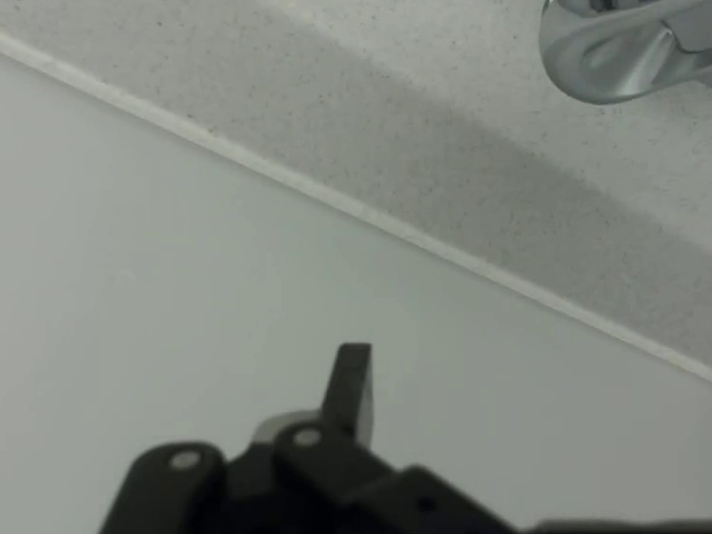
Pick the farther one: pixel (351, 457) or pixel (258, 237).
Pixel (258, 237)
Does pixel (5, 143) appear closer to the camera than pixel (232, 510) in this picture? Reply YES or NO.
NO
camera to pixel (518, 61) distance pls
387 mm
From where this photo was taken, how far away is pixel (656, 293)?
442 mm
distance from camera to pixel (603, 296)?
423 mm
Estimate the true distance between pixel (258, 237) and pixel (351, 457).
254 mm
